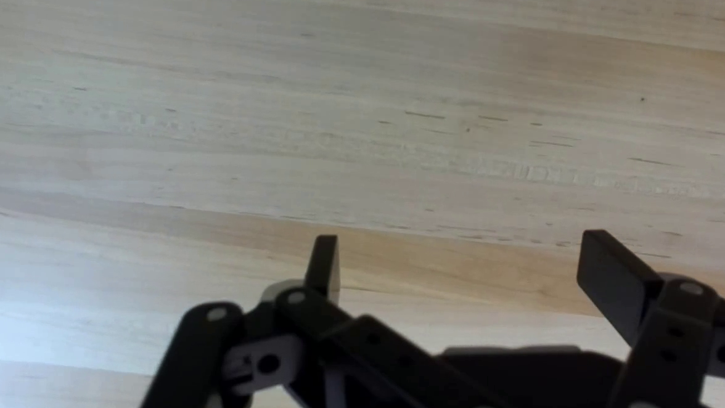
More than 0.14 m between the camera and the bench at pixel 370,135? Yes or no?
Yes
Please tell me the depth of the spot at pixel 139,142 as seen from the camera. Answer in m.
0.210 m
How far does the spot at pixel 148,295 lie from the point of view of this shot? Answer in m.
0.235 m
